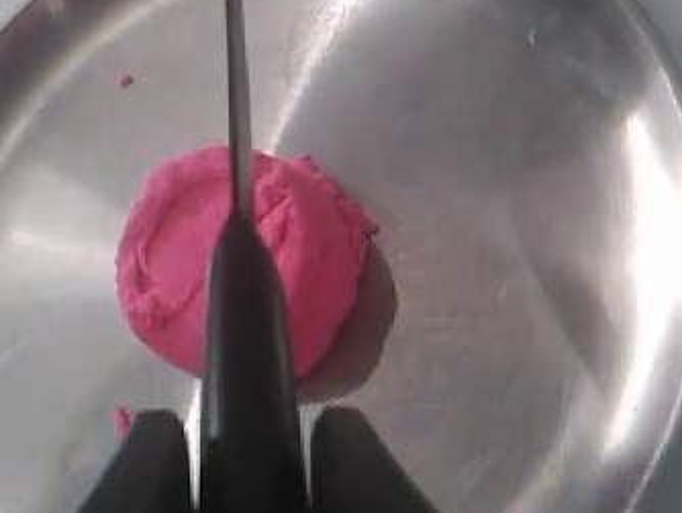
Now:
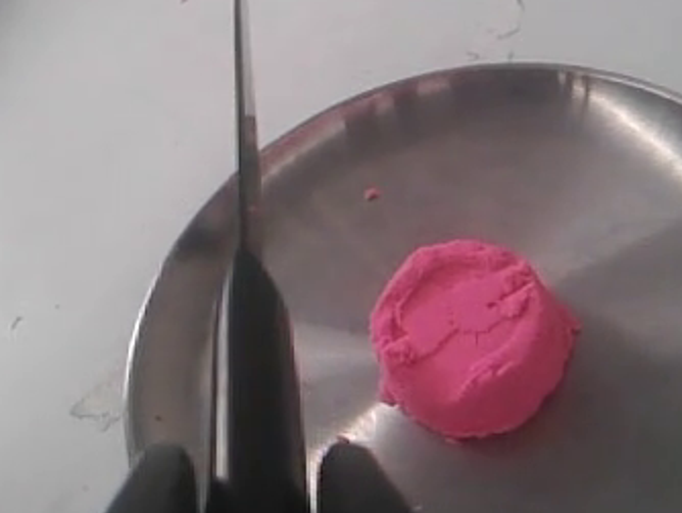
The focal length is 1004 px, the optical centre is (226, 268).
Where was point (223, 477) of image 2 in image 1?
on the gripper
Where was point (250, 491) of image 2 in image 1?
on the gripper
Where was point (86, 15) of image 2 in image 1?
out of view
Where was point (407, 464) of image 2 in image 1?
hidden
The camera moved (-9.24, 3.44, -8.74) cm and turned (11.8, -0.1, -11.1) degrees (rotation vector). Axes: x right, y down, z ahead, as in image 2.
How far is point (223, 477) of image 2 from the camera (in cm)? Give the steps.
Match in image 1: it moves with the camera, so can't triangulate
Depth by eye ≈ 11.2 cm
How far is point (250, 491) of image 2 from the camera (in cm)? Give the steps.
Match in image 1: it moves with the camera, so can't triangulate
Depth by eye ≈ 10.9 cm
